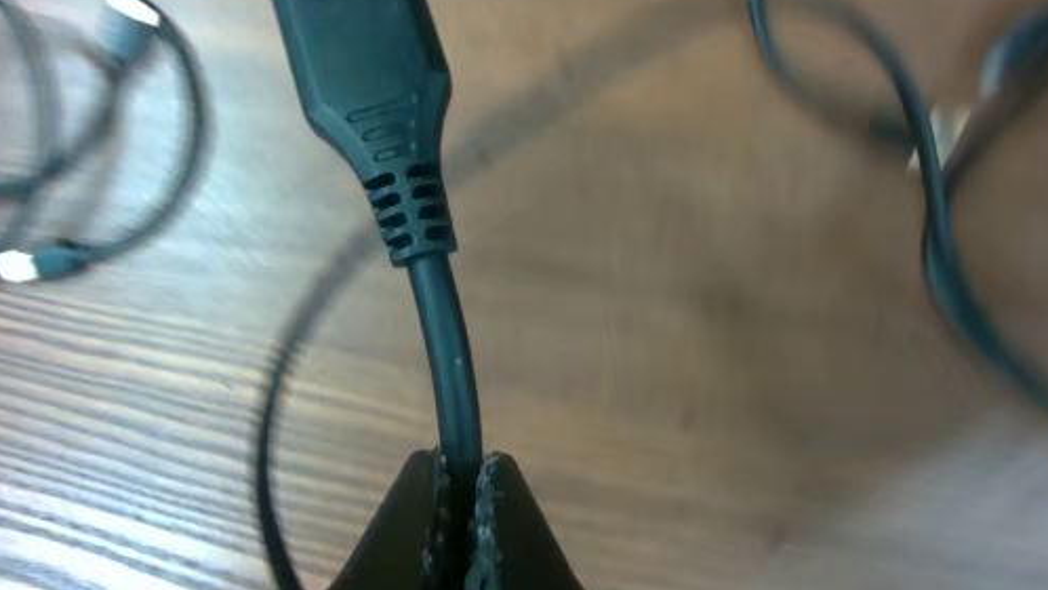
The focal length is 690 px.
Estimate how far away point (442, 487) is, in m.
0.085
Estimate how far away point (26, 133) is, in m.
0.311
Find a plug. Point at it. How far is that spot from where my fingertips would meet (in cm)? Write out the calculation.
Where the fingertips would meet: at (459, 490), depth ≈ 9.5 cm
Plug: at (350, 3), depth ≈ 9.4 cm
Forward = object depth − fingertip depth = 9.4 − 9.5 = -0.1 cm
Right of the fingertips ≈ -1.5 cm
Down from the fingertips ≈ -6.8 cm
Straight-line distance = √(forward² + right² + down²) = √((-0.1)² + (-1.5)² + (-6.8)²) = 7.0 cm
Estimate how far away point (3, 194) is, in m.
0.310
